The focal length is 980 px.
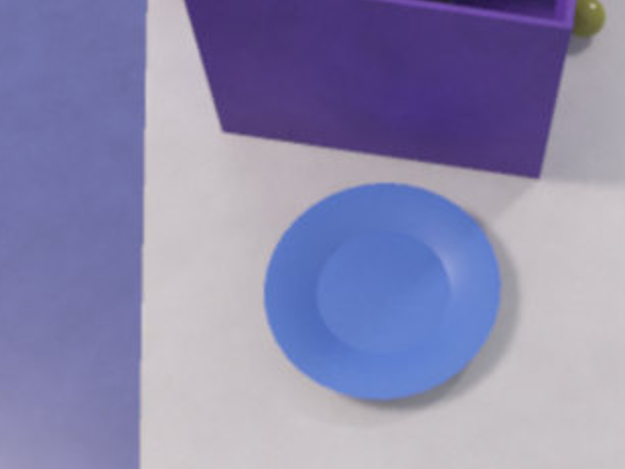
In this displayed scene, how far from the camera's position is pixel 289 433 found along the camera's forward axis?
80.7cm

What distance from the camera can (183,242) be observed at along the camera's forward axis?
895 mm

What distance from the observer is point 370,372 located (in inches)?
31.95

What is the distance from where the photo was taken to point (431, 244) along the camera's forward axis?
2.842 ft

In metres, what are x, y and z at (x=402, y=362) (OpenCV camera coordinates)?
(0.075, 0.104, 0.815)

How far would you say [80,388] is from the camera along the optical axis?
156.5 cm

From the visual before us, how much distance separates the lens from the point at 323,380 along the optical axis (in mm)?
807

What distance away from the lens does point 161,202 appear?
36.07 inches

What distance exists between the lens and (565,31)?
703mm
